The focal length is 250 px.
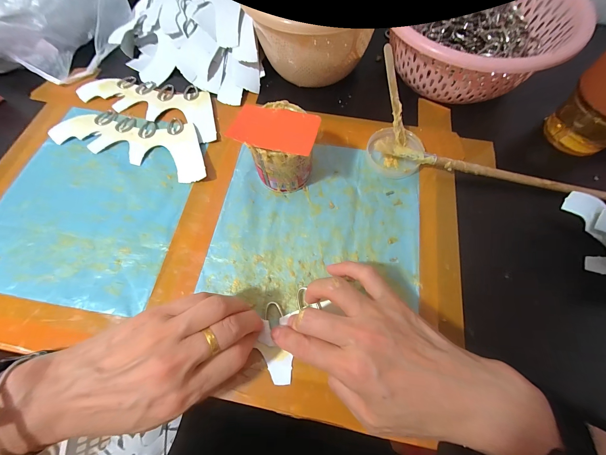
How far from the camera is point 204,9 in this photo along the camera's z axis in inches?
13.93

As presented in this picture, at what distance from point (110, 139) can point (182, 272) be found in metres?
0.215

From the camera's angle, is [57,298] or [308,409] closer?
[308,409]

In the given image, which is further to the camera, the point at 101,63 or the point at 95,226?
the point at 101,63

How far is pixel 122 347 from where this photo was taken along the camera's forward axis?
173 mm

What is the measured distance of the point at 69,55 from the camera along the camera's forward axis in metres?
0.387

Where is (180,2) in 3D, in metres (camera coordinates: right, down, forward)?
(-0.172, -0.316, 0.357)

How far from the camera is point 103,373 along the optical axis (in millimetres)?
164

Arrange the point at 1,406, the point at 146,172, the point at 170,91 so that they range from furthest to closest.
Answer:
the point at 170,91, the point at 146,172, the point at 1,406

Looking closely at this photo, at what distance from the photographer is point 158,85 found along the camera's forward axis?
372 millimetres

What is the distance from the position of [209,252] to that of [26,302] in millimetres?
182

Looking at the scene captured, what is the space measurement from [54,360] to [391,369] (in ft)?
0.742

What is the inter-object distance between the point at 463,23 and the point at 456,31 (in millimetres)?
10

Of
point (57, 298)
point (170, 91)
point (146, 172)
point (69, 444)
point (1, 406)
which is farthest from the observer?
point (69, 444)

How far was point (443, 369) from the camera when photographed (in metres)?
0.168

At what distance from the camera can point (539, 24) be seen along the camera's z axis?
1.079 ft

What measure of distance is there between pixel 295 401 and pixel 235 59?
413 millimetres

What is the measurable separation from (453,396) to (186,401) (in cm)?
17.2

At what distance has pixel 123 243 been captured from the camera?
27.6 centimetres

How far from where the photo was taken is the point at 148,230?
0.921 ft

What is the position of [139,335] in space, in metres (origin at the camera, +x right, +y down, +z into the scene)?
(-0.113, 0.074, 0.175)

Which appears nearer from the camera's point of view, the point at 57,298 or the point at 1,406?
the point at 1,406

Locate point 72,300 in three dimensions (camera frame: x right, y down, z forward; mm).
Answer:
(-232, 74, 256)
